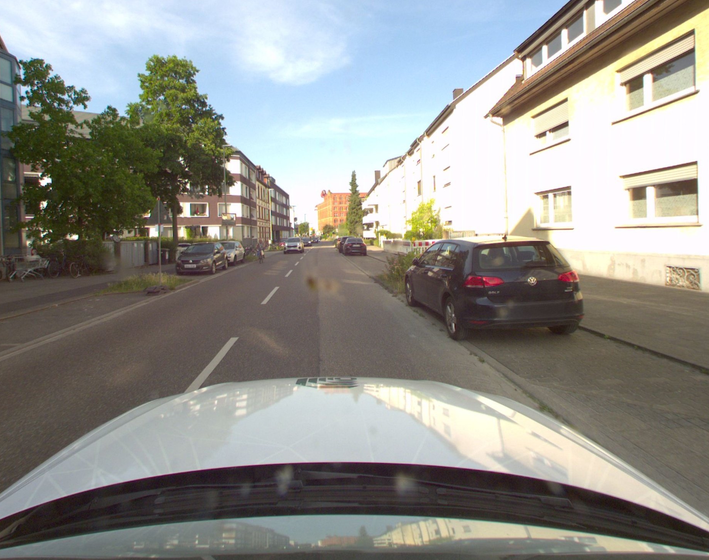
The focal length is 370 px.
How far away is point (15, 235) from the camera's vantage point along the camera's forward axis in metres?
19.4

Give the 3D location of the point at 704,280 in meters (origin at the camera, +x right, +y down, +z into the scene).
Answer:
(7.17, -0.05, 8.45)

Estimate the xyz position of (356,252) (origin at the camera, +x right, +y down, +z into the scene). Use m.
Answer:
(0.05, -2.25, 29.62)

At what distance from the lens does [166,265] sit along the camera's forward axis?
2279cm

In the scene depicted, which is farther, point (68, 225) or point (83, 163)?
point (68, 225)

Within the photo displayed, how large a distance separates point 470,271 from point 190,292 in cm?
873

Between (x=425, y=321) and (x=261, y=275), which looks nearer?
(x=425, y=321)

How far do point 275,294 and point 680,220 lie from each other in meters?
9.60

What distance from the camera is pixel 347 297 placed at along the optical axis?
956cm

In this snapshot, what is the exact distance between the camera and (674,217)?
9.07 meters

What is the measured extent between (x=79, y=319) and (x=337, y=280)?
7.82 m

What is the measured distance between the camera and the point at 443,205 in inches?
1110

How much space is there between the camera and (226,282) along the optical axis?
13.3 m

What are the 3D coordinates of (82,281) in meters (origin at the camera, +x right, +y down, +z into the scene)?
(-10.59, 0.10, 13.63)

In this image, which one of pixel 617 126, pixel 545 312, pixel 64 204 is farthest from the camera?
pixel 64 204

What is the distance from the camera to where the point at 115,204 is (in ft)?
60.9

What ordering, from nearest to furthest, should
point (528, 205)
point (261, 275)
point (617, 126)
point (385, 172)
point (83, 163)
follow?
point (617, 126) < point (528, 205) < point (261, 275) < point (83, 163) < point (385, 172)

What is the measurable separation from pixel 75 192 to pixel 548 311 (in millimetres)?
19915

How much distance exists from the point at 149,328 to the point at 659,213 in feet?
37.8

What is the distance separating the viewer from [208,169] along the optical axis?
90.3 feet

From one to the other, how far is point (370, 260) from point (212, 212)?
29.2 m

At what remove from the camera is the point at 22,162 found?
16169 millimetres

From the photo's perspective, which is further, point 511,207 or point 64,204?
point 64,204
